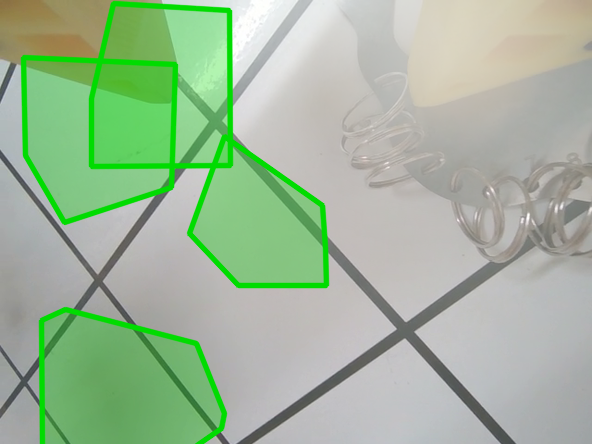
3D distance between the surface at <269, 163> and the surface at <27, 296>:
164 mm.
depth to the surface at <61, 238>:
179 mm.
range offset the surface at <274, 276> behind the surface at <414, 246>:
21 mm.
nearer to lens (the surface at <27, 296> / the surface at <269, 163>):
The surface at <269, 163>.
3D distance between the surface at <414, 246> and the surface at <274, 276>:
52 mm.
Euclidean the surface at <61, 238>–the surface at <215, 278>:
90 mm.
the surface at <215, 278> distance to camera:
148 mm.
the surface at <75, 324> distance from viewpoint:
186 mm.
